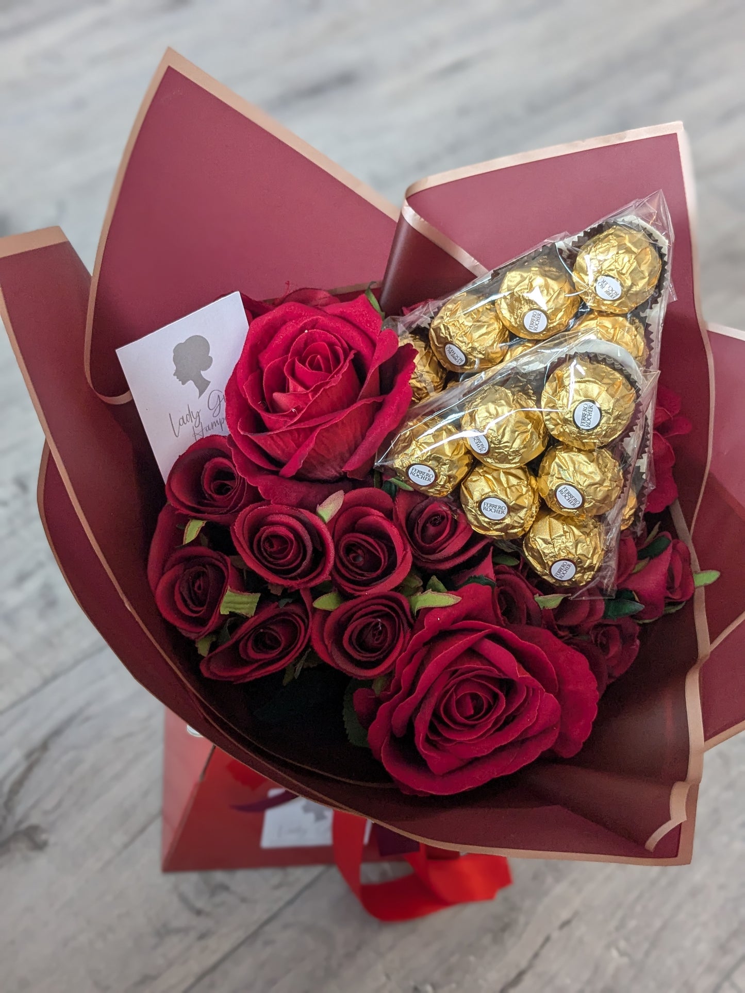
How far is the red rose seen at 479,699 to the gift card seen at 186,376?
About 166 millimeters, straight-line.

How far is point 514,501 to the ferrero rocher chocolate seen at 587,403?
About 44 millimeters, straight-line.

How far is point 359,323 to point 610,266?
About 92 millimeters, straight-line.

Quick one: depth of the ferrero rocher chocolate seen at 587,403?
Approximately 400 millimeters.

